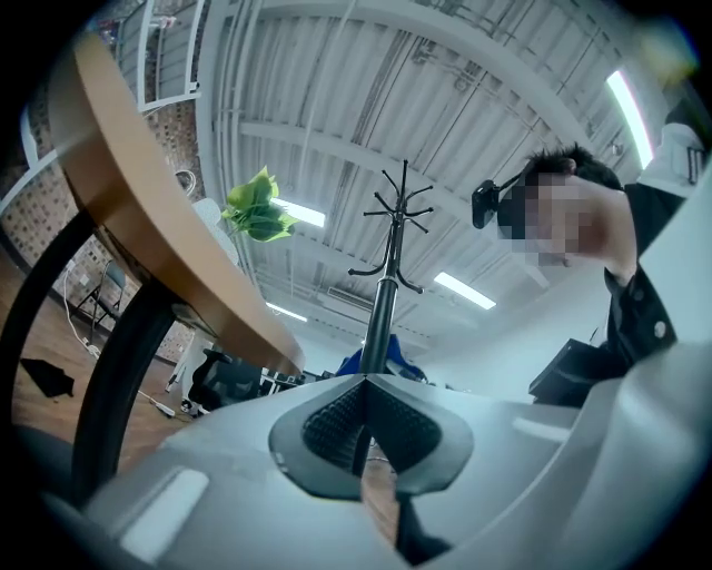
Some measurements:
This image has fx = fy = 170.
In terms of depth, which comes first from the camera: the spot at <428, 305> or the spot at <354, 167>?
the spot at <354, 167>
Say the depth of the spot at <309, 175>.
202 cm
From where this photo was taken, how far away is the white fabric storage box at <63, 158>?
white fabric storage box not found
Distance from camera: which is greater, the spot at <272, 248> or the pole at <381, 313>?
the spot at <272, 248>
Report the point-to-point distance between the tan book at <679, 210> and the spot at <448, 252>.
can't see any tan book
